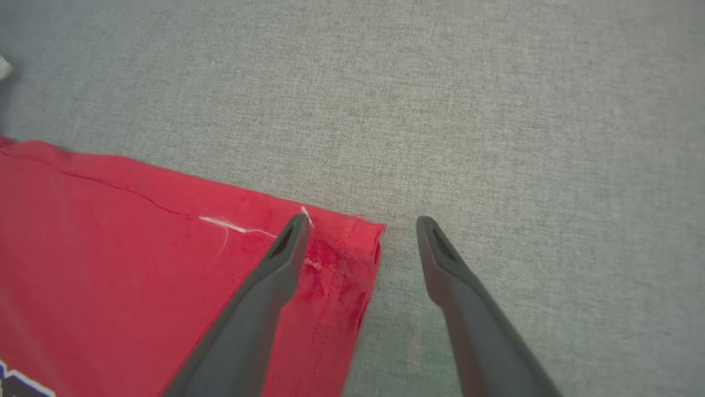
pixel of the red cloth: (110, 248)
direct distance the surface at (407, 174)–the surface at (541, 351): 9.4 centimetres
